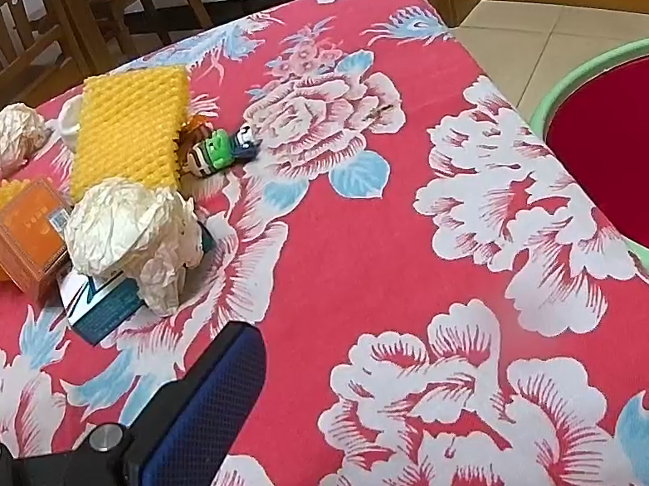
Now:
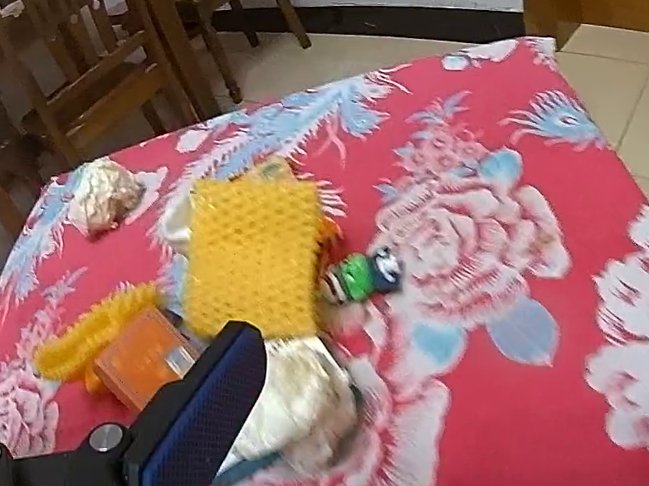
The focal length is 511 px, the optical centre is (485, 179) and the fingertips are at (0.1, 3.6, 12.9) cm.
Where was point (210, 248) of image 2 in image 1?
[94, 129]
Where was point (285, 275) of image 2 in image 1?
[152, 138]
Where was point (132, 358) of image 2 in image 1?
[21, 218]
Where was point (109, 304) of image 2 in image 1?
[8, 186]
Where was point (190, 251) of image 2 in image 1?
[78, 140]
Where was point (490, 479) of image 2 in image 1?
[321, 298]
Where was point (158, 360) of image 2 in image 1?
[42, 218]
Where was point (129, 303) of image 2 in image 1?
[23, 185]
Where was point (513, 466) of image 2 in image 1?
[342, 284]
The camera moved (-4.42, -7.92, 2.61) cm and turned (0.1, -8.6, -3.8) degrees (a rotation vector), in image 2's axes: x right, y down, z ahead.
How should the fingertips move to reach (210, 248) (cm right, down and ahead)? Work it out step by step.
Same point in image 1: (94, 129)
Lens distortion: too large to triangulate
Depth ≈ 23.9 cm
Right of the camera ≈ -14.4 cm
Down from the camera ≈ 3.6 cm
From the fingertips = (right, down, depth) − fingertips = (-14.4, 3.6, 23.9) − (0.1, 3.6, 12.9) = (-14.5, 0.0, 11.0) cm
Between the fingers? no
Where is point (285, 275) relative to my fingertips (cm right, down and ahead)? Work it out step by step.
Same point in image 1: (152, 138)
Lens distortion: too large to triangulate
Depth ≈ 23.0 cm
Right of the camera ≈ -9.6 cm
Down from the camera ≈ 4.6 cm
From the fingertips = (right, down, depth) − fingertips = (-9.6, 4.6, 23.0) − (0.1, 3.6, 12.9) = (-9.7, 1.0, 10.1) cm
Between the fingers? no
